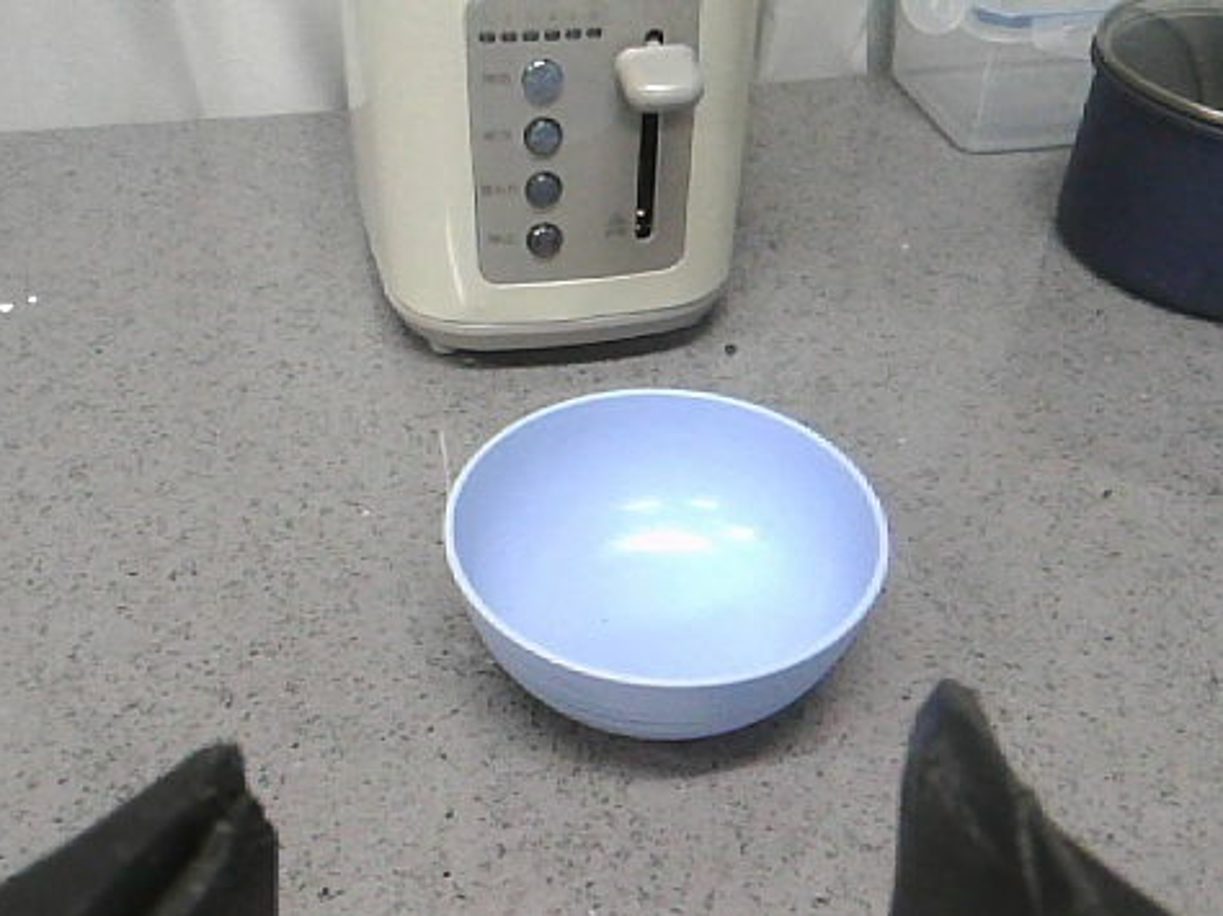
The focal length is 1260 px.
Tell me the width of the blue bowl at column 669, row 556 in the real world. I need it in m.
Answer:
About 0.127 m.
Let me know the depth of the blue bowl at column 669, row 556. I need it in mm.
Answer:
About 436 mm.
